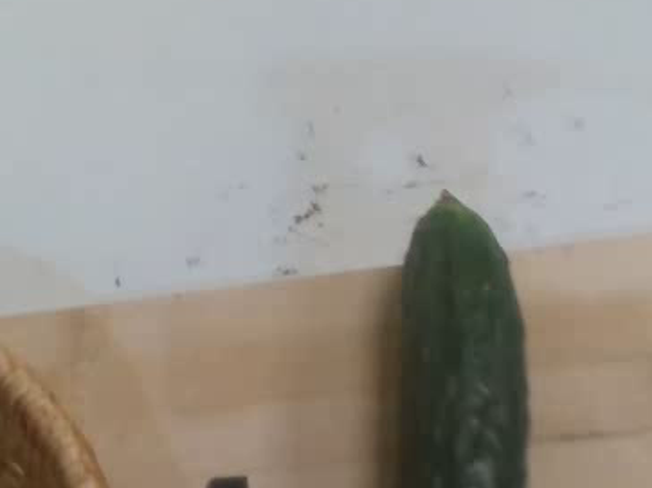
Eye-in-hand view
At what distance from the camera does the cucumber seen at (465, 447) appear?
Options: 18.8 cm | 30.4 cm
30.4 cm

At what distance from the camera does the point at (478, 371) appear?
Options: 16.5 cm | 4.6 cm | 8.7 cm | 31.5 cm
31.5 cm

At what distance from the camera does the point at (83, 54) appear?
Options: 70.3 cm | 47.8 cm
47.8 cm

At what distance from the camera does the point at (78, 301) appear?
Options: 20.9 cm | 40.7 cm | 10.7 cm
40.7 cm

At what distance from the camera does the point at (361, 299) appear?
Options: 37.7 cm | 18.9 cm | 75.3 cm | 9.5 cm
37.7 cm

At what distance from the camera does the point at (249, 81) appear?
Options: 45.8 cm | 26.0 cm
45.8 cm

